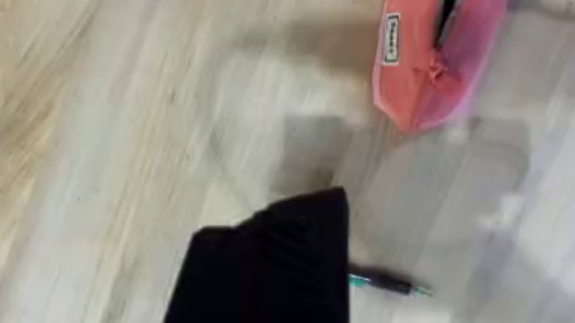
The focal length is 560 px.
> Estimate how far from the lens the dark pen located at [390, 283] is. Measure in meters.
I'd estimate 0.454 m.
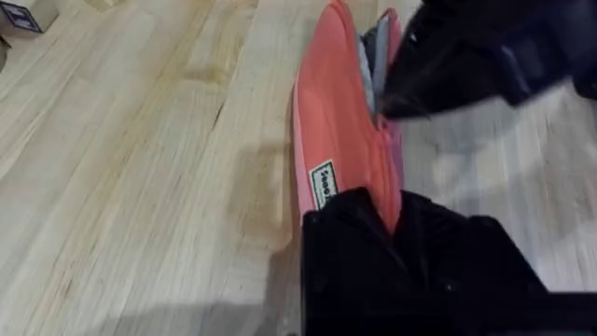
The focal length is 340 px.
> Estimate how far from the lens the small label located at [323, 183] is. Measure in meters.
I'd estimate 0.217 m.
